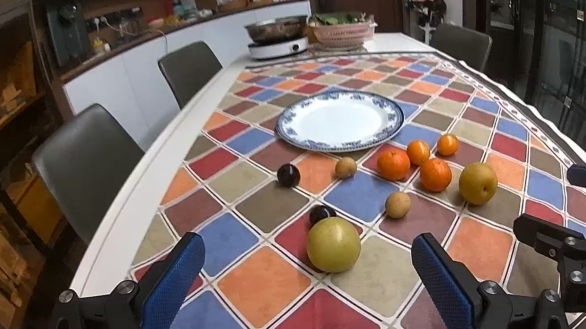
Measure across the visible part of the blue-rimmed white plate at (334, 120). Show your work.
True span ≈ 21.7 cm
Edge pixels: (277, 121), (403, 121)
Span in pixels = 403 - 277 = 126 px
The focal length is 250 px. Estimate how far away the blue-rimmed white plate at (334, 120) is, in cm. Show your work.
Depth = focal length · true span / span in pixels = 250 · 21.7 / 126 = 43.1 cm
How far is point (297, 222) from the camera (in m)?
0.269
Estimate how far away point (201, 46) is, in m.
1.017
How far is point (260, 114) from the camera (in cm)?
50.9
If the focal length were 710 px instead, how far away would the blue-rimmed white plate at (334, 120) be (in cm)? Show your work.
Depth = focal length · true span / span in pixels = 710 · 21.7 / 126 = 122.3 cm
